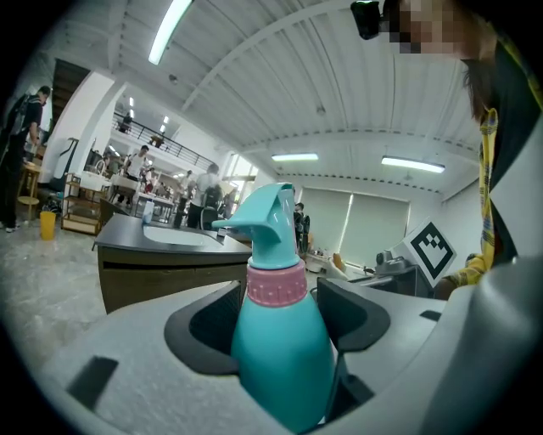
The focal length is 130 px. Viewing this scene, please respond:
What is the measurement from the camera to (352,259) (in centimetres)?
333.7

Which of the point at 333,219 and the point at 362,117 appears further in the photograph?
the point at 333,219

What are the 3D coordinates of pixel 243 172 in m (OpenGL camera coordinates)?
(-1.487, 2.168, -6.048)

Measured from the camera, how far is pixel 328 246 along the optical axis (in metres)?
3.772

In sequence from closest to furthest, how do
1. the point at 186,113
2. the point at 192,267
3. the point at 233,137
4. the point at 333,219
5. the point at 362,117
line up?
the point at 192,267, the point at 362,117, the point at 186,113, the point at 233,137, the point at 333,219

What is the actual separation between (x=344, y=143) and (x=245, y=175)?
4757 mm

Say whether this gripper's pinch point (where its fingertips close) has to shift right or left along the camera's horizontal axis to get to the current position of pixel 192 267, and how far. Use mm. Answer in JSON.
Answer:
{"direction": "left", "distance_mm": 373}

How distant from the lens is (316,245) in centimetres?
397.4

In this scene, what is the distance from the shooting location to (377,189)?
3.110m

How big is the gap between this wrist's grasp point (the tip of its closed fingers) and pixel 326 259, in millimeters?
3719

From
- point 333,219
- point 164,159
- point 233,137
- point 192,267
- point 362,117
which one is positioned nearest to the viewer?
point 192,267

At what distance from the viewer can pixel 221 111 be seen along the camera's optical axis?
7.118 feet

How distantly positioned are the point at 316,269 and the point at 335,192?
250.6 centimetres

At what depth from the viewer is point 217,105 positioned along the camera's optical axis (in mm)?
2001

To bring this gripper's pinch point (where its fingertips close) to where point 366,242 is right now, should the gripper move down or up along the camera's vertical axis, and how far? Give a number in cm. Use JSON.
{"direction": "down", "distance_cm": 69.4}

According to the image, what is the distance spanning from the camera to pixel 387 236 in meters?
2.919

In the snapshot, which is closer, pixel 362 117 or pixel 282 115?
pixel 362 117

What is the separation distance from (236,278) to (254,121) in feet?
9.534

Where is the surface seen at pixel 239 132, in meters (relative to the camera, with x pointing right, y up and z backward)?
(-0.864, 2.130, -2.826)

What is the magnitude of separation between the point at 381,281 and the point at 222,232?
0.987 meters

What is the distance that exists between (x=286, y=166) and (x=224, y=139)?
7.089ft

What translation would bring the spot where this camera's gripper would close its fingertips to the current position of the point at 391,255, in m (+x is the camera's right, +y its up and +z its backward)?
(0.159, -0.002, -0.031)

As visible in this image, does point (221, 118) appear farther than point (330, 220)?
No

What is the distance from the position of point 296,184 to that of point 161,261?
15.077ft

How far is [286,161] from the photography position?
3868 millimetres

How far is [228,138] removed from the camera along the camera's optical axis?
3.028 m

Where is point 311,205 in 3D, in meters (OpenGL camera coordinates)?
(1.300, 0.402, -4.311)
